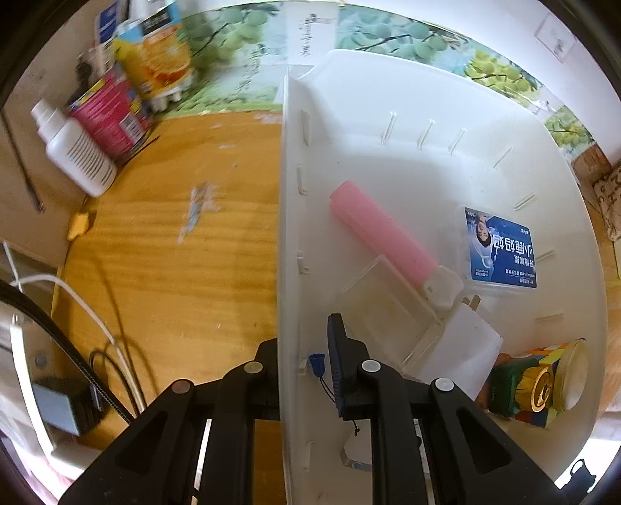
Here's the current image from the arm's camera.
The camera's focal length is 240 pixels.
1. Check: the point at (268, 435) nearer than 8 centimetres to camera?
No.
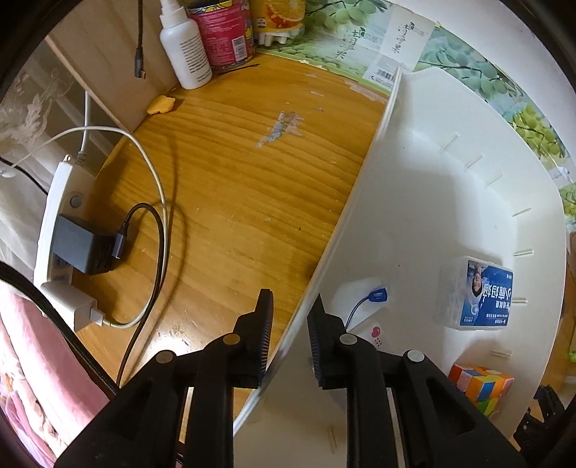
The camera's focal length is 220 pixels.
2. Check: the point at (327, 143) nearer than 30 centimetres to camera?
Yes.
